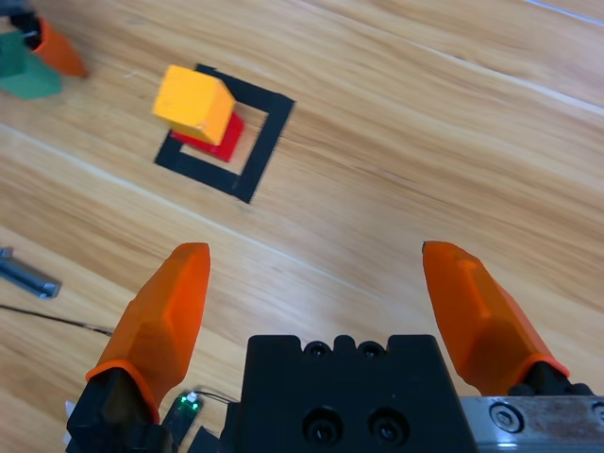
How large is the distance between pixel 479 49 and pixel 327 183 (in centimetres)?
17.4

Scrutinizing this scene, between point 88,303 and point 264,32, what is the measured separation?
11.95 inches

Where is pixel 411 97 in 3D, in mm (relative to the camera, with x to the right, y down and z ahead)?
(96, -119, 322)

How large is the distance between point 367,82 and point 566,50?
0.167 meters

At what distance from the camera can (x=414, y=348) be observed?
3.14 inches

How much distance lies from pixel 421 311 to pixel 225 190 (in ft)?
0.668

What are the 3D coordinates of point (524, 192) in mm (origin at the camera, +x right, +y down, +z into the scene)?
(187, -36, 309)

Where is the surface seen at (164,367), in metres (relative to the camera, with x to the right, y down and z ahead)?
(-0.038, 0.037, 0.101)

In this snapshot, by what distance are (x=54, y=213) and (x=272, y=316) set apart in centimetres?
23.6

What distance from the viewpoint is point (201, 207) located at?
34.0 cm

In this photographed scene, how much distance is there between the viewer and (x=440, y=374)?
0.074m

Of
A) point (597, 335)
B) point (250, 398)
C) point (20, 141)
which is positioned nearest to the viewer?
point (250, 398)

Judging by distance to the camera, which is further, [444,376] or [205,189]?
[205,189]

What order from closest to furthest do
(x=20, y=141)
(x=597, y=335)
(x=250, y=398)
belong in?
(x=250, y=398) → (x=597, y=335) → (x=20, y=141)

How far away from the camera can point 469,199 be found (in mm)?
314

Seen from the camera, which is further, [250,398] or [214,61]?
[214,61]

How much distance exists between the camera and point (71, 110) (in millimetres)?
359

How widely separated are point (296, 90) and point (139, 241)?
202 millimetres

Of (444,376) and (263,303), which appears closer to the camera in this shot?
(444,376)

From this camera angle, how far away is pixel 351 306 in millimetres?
322

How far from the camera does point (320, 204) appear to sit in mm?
328

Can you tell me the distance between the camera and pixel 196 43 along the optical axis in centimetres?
34.7

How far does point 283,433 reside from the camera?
0.210ft
